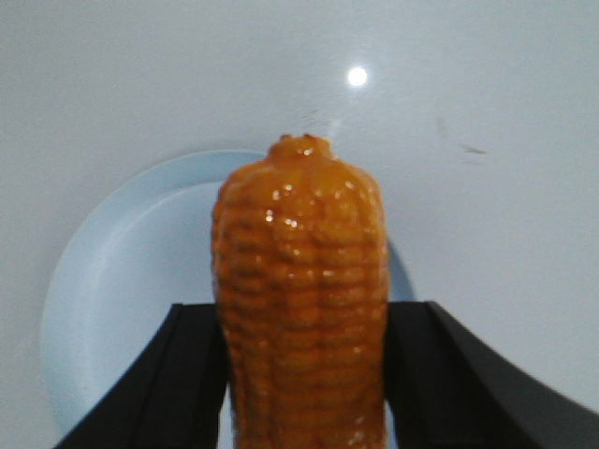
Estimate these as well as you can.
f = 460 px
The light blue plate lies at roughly 9.8in from the camera.
